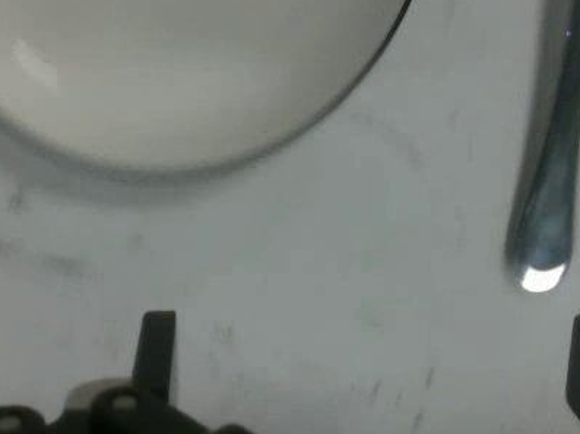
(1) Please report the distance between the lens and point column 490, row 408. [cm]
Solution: Roughly 33.5 cm
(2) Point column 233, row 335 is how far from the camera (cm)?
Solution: Roughly 32.8 cm
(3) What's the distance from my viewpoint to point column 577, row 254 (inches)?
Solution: Roughly 13.0 in
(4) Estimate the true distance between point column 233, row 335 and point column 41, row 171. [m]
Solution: Roughly 0.093 m
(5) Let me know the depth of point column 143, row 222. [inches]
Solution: Roughly 12.7 in
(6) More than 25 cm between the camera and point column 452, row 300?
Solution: Yes
